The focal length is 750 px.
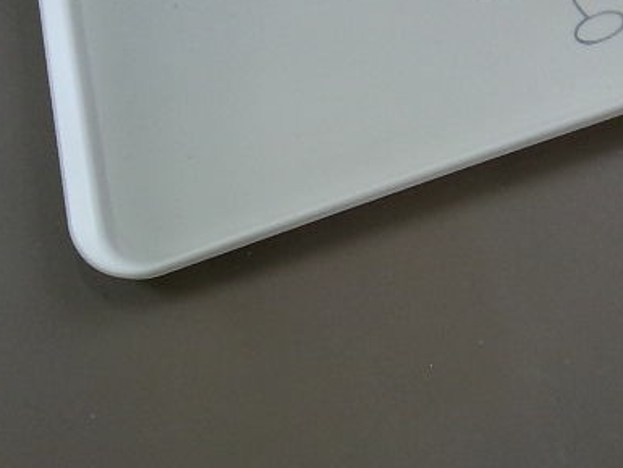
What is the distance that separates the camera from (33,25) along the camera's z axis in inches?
15.02

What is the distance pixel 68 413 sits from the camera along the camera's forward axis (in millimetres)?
302

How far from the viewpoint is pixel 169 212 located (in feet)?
1.051

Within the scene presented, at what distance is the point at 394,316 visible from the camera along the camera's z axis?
0.911ft

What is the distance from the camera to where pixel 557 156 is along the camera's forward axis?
0.923 feet

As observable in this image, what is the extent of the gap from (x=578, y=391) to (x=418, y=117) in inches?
4.80

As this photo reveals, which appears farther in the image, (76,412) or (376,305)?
(76,412)

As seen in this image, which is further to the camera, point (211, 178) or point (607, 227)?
point (211, 178)

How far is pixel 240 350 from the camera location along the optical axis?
0.291 metres

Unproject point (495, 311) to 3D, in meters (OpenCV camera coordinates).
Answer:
(0.066, 0.028, 0.268)

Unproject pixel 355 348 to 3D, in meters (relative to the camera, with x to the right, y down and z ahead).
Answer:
(0.016, 0.043, 0.278)

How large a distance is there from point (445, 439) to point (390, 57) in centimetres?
15.7

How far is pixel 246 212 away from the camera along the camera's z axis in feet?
1.015

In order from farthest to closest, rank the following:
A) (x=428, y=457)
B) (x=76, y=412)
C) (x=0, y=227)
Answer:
(x=0, y=227)
(x=76, y=412)
(x=428, y=457)

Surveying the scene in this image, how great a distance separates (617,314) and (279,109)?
0.520 ft

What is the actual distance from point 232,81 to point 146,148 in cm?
4.8

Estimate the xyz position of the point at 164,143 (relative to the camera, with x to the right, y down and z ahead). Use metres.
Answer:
(-0.065, -0.040, 0.333)

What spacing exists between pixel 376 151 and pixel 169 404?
5.10 inches

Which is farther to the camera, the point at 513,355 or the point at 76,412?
the point at 76,412

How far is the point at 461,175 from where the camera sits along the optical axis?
29.0 cm

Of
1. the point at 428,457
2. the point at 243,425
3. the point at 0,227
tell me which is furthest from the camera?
the point at 0,227

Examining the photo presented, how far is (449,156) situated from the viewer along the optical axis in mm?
291
